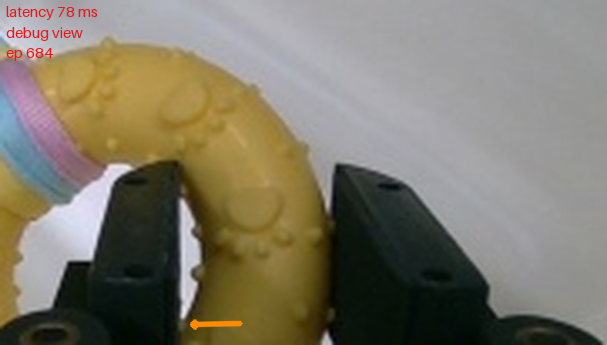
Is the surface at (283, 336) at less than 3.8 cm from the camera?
No

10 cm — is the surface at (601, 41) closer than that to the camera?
No

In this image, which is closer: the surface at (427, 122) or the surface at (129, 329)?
The surface at (129, 329)

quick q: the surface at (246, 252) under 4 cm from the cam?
No

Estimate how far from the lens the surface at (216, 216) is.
Roughly 9.9 cm

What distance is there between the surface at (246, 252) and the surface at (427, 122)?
Roughly 18.2 cm

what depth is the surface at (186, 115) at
Roughly 10.1 cm

